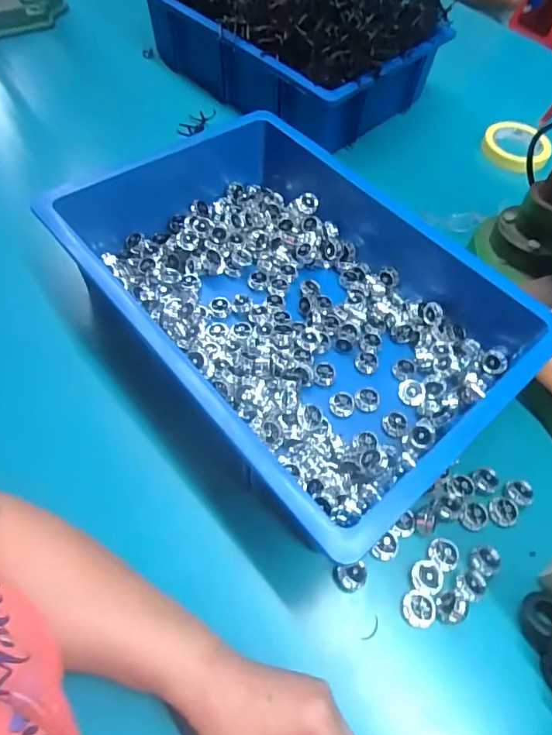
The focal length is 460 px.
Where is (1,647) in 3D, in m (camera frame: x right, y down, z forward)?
(-0.147, 0.150, 0.256)

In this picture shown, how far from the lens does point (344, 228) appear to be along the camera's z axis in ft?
1.879

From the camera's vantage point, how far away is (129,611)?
0.330 meters

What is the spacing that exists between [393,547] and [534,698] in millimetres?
155

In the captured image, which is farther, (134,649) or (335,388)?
(335,388)

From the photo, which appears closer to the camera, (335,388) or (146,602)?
(146,602)

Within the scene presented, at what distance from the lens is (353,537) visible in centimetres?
31.3

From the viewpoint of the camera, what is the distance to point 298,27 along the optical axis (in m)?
0.677

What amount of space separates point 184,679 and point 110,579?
0.282 ft

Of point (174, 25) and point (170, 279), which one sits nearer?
point (170, 279)

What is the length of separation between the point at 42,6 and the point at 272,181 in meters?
0.927

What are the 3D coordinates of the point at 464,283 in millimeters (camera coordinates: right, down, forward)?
(200, -89, 482)

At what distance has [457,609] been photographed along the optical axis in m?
0.371

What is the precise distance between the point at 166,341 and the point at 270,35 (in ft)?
1.953

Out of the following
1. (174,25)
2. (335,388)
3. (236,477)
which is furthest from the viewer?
(174,25)

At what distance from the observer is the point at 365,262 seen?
57.7 centimetres

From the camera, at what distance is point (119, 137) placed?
0.844 metres

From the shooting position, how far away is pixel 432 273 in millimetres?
515

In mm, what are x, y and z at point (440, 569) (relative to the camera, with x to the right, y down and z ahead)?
(140, 171, 394)

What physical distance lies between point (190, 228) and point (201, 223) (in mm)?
21

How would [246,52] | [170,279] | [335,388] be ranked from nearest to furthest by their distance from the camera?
[335,388]
[170,279]
[246,52]

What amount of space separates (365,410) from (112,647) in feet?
0.944

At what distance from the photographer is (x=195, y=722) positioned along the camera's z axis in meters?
0.301
